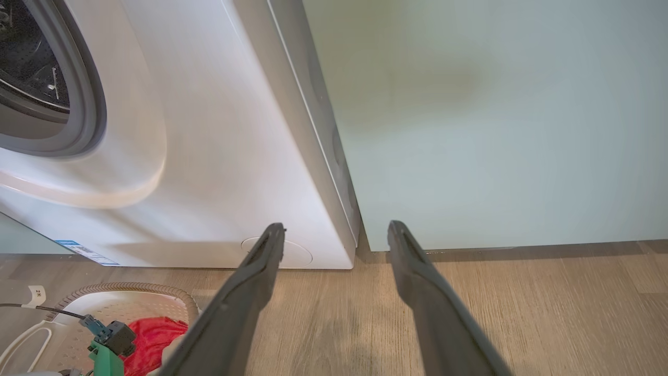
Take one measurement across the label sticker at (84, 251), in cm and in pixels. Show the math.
Physical size ≈ 11.2 cm
Endpoints: (61, 240), (112, 265)
Apparent size = √((112 − 61)² + (265 − 240)²) = 57 px
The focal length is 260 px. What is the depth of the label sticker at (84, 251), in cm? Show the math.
Distance from the camera = focal length × physical size / apparent size = 260 × 11.2 / 57 = 51.1 cm
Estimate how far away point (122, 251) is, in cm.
48.5
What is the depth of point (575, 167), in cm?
21.5
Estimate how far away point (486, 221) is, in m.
0.289
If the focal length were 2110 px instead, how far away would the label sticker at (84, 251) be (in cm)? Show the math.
Distance from the camera = focal length × physical size / apparent size = 2110 × 11.2 / 57 = 414.6 cm
